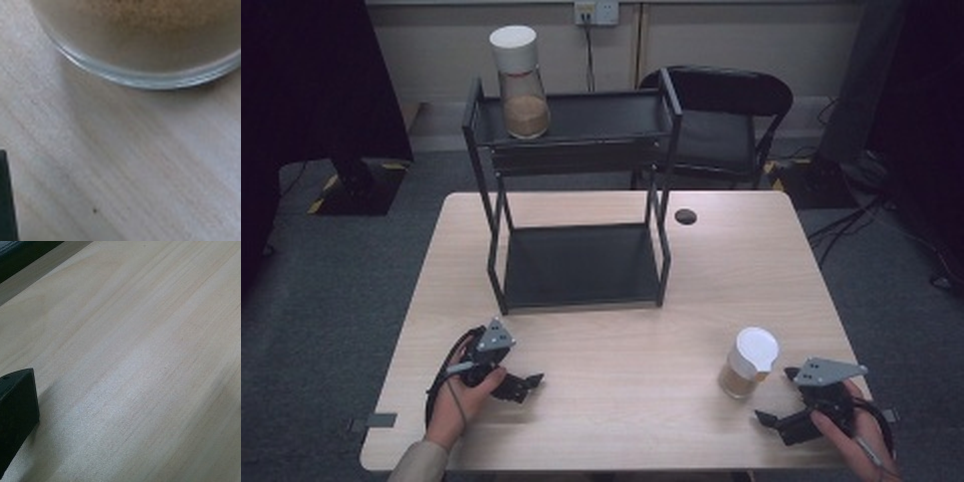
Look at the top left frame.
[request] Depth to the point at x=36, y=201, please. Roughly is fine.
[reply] 0.13 m
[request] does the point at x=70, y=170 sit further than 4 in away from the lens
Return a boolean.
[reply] True
